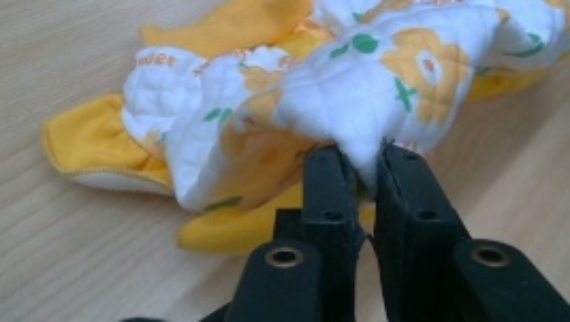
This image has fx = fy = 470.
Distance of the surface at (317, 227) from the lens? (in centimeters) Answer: 7.7 cm
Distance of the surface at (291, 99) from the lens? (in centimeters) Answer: 10.6 cm
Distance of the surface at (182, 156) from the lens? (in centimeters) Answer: 18.1 cm
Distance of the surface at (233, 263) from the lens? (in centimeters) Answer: 19.1 cm
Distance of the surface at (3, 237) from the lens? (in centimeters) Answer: 18.6 cm
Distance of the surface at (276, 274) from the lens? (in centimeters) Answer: 6.9 cm
